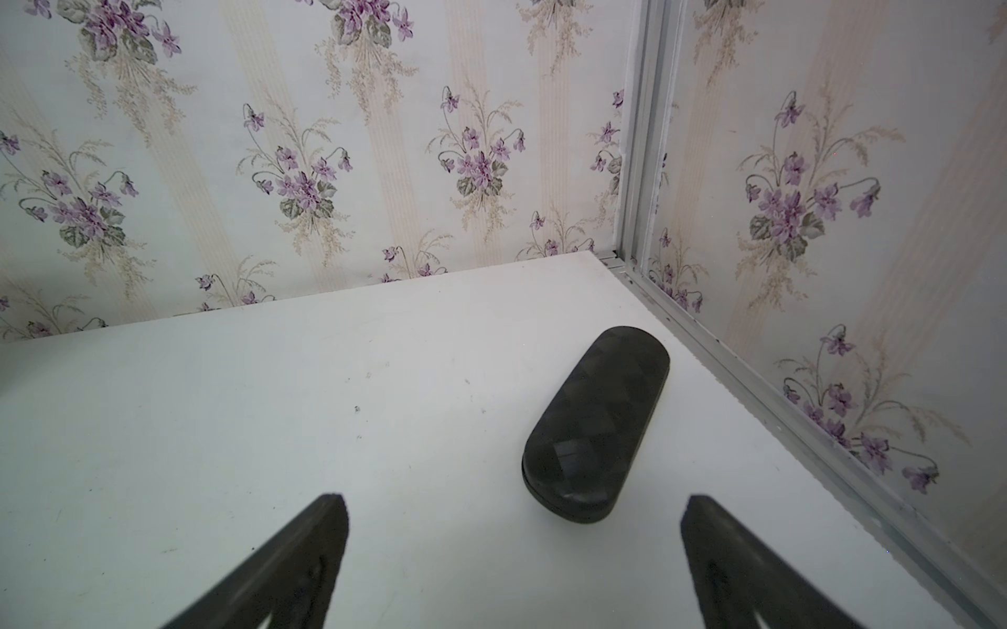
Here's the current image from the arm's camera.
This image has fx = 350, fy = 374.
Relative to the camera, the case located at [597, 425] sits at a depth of 22 centimetres.
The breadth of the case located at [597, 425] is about 6 centimetres.
